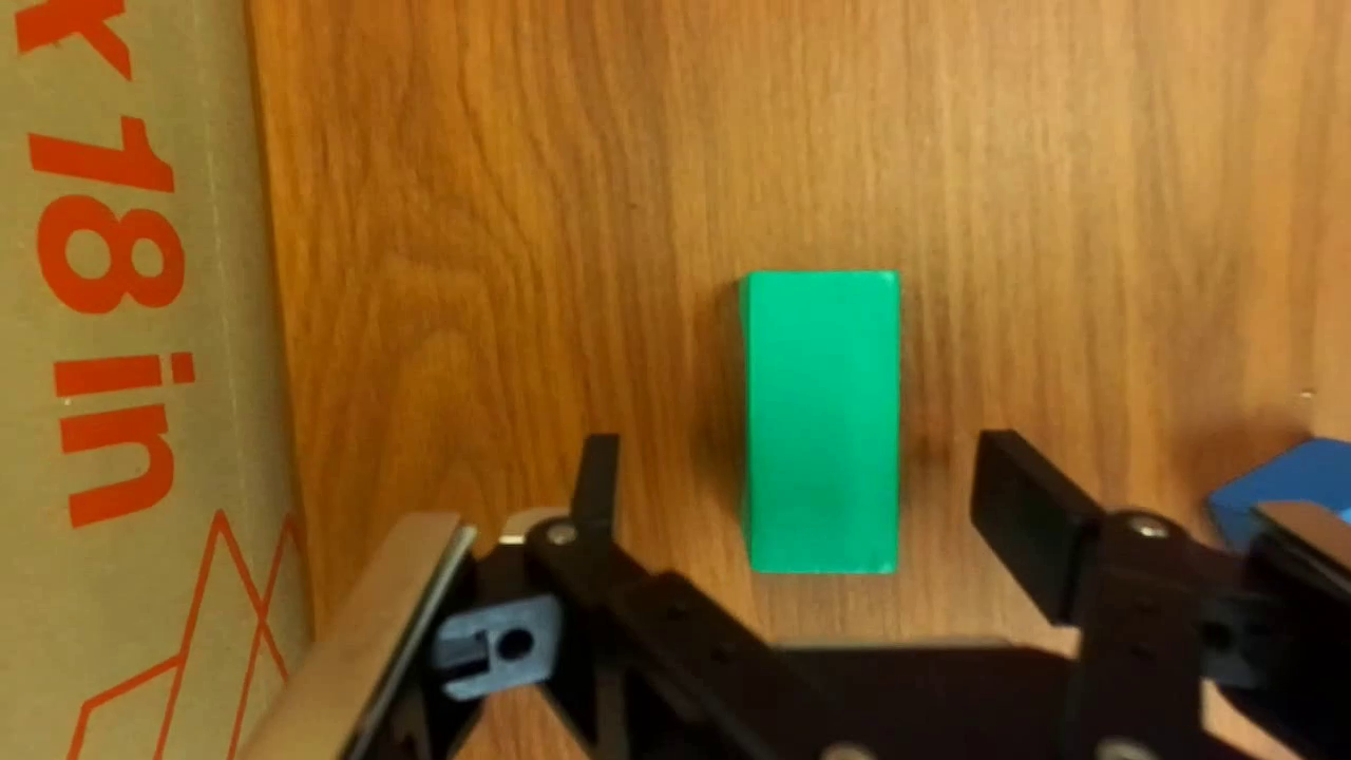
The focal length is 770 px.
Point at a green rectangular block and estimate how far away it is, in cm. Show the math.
Pixel: (818, 315)
Endpoints: (820, 272), (820, 572)
Size in the image = 572 - 272 = 300 px
Physical size ≈ 6.3 cm
Depth = focal length × physical size / size in the image = 770 × 6.3 / 300 = 16.2 cm
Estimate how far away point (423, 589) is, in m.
0.103
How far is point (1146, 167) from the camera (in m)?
0.185
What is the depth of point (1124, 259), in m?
0.187
